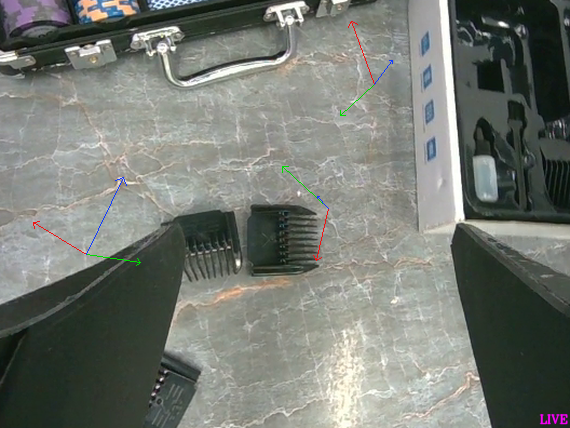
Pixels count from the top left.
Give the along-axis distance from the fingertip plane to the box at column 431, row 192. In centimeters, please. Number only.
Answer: 13.3
